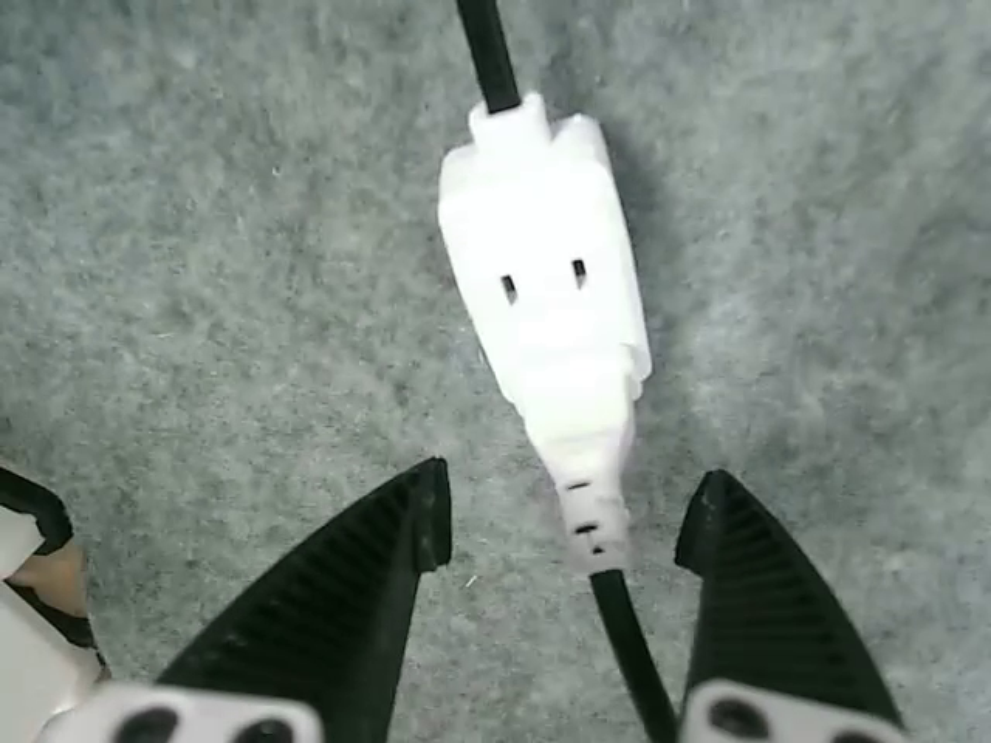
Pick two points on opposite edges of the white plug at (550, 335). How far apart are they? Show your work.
Actual size ≈ 2.9 cm
Edge pixels: (486, 352), (642, 312)
Size in the image = sqrt((642 - 486)^2 + (352 - 312)^2) = 161 px
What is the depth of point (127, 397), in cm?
17.1
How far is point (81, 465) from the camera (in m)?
0.18
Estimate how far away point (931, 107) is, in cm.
12.0
